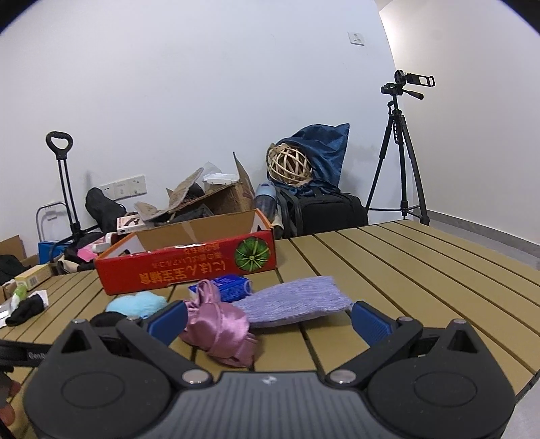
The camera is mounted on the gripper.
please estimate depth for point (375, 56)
1044 mm
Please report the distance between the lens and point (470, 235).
1750 mm
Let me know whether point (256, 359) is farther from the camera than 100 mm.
yep
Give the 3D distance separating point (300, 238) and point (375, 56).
1266 mm
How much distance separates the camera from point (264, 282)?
391 mm
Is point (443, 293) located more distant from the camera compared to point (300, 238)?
nope
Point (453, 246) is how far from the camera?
403 mm
